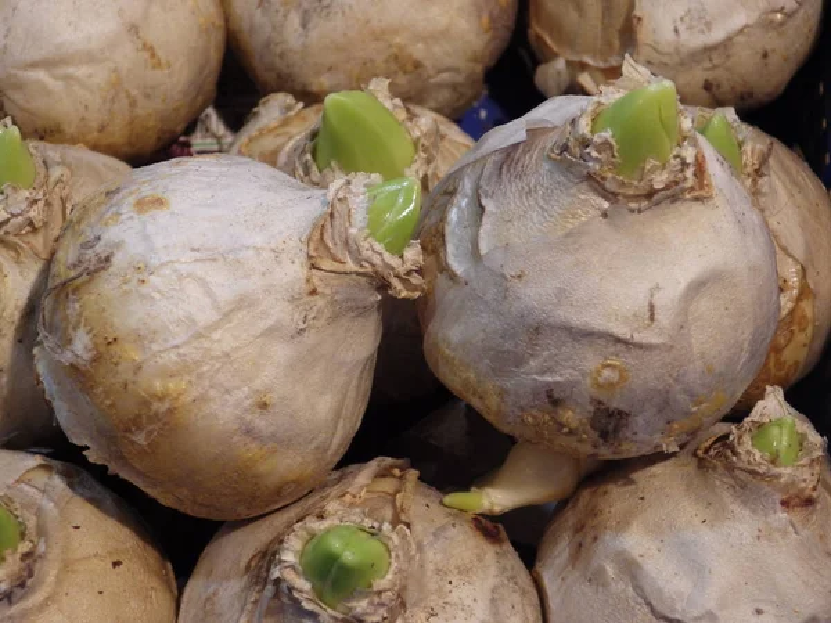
How far off is the green sprout at pixel (362, 136) from whoever took this picture? 13.6 in
How far away does the spot at pixel (340, 80) sit from the point where this was shot? 16.4 in
Which of the spot at pixel (420, 11) or the spot at pixel (533, 168) is the shorter distance from the camera? The spot at pixel (533, 168)
